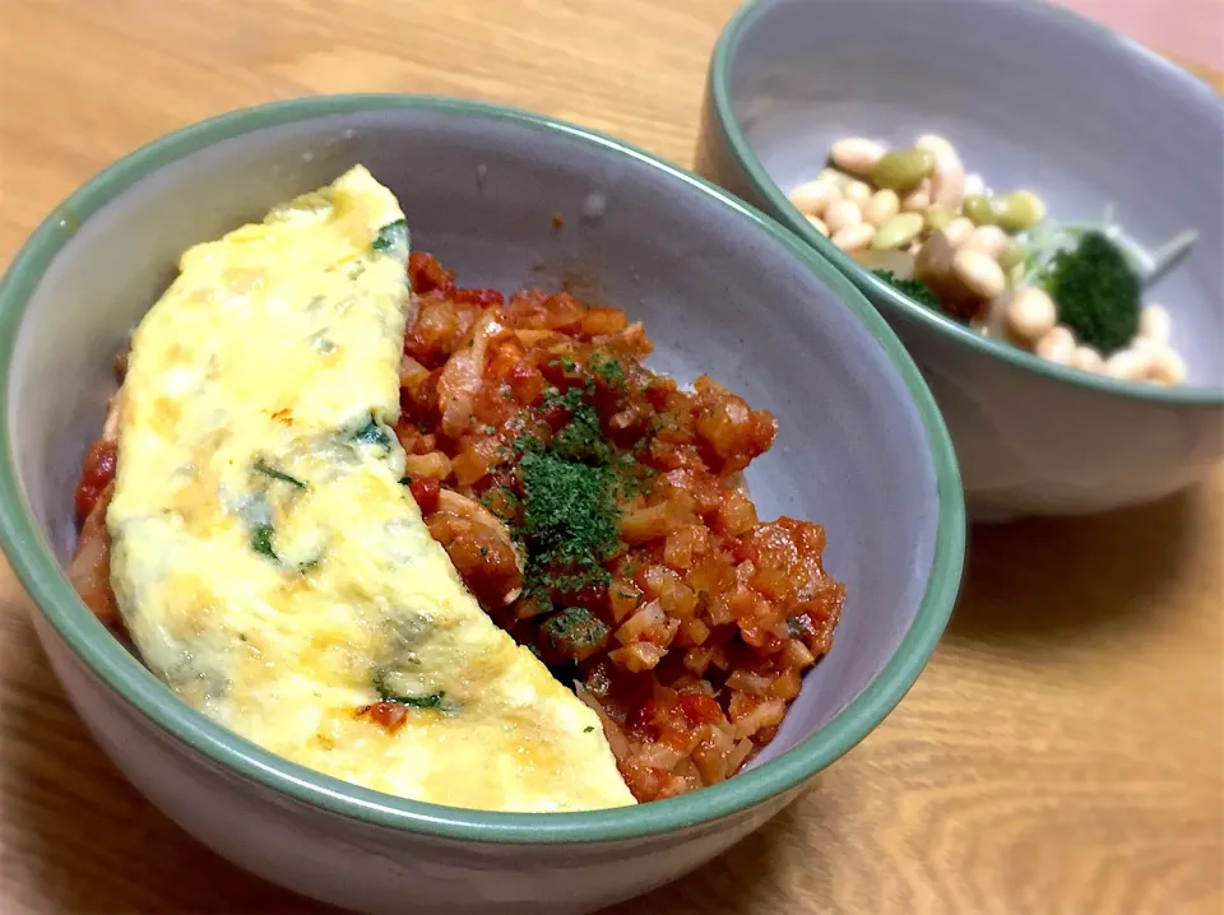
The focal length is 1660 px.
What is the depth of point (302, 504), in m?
0.25
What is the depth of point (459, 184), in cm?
31.0
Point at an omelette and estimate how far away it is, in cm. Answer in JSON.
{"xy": [320, 528], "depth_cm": 25.2}
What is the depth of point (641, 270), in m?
0.32
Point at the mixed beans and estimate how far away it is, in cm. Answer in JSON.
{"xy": [965, 252], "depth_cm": 35.4}
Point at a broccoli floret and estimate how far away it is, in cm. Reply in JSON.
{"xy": [1095, 292], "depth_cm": 38.0}
